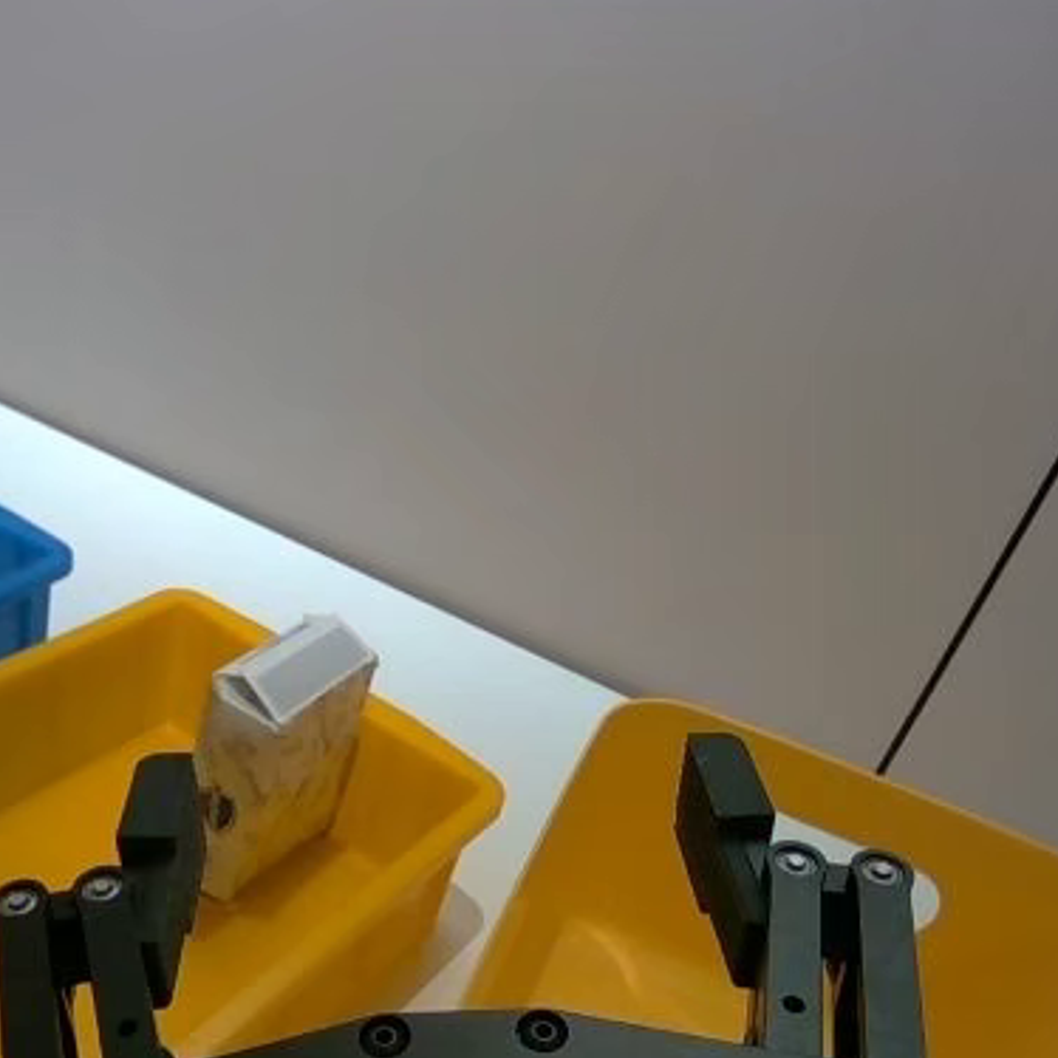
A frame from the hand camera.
Prompt: Measure the white-and-orange carton for me, longest side.
Response: ~0.110 metres

Prompt: What distance is the white-and-orange carton from the camera at?
Response: ~0.375 metres

